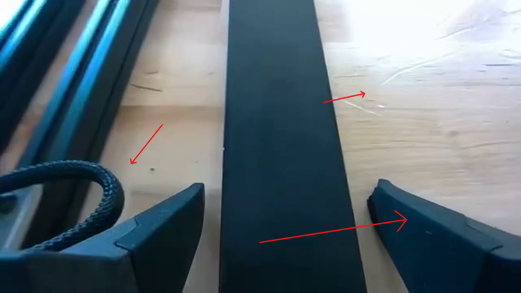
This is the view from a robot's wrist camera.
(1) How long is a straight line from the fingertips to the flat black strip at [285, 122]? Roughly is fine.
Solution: approximately 3 centimeters
